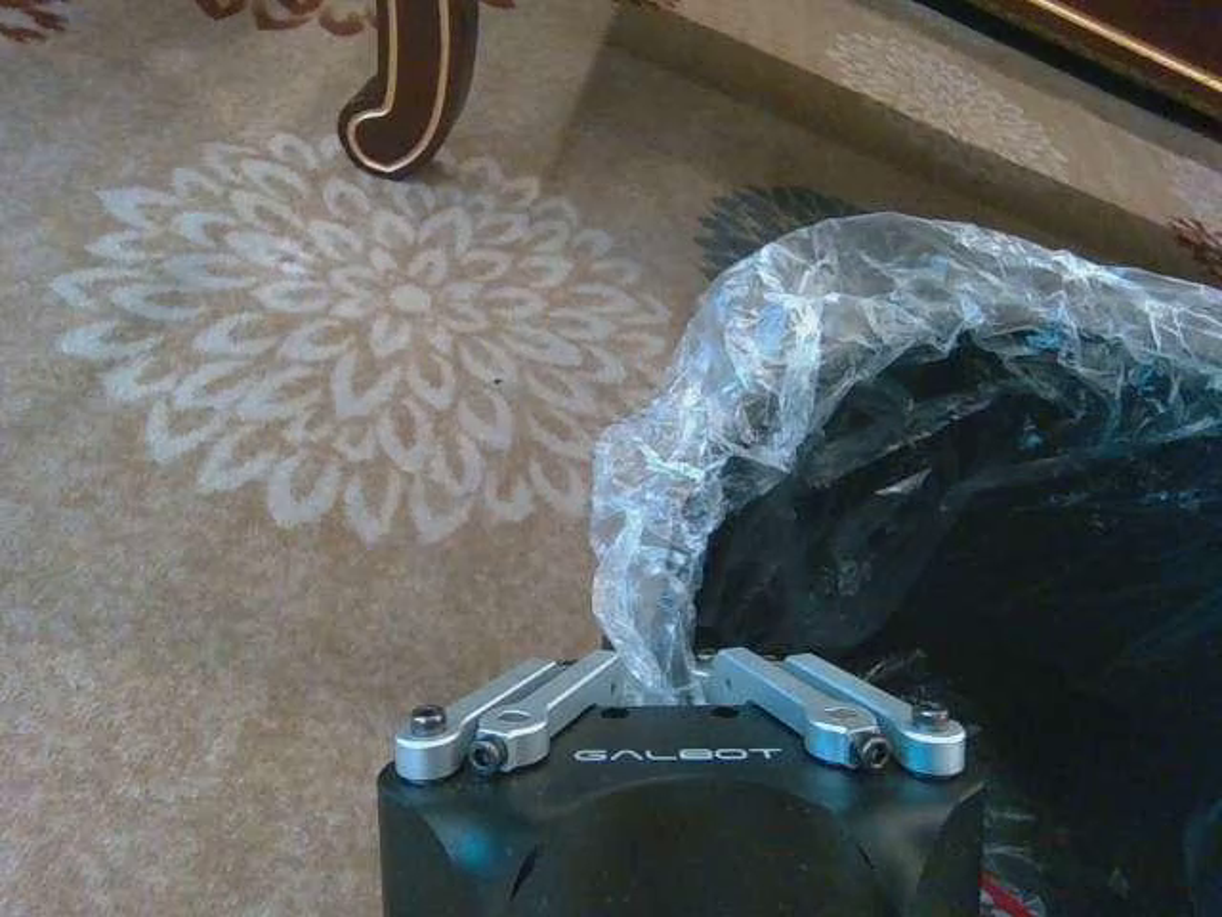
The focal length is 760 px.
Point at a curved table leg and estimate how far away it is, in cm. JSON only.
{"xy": [396, 123], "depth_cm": 64.5}
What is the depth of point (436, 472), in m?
0.516
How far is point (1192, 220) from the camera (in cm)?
133.4
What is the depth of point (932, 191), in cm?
105.1
